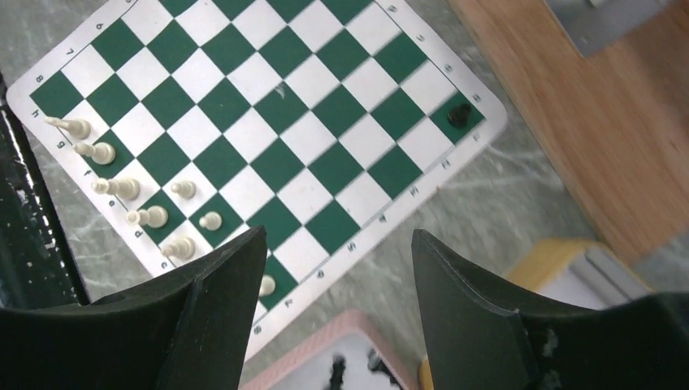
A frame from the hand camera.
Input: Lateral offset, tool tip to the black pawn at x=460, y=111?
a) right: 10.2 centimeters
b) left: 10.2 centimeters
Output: a
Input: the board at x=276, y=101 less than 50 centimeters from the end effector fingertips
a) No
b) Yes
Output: b
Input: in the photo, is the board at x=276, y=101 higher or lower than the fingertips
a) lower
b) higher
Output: b
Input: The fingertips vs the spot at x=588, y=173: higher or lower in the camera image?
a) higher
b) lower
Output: b
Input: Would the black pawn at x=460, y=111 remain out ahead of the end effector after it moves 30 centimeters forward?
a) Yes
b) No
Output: b
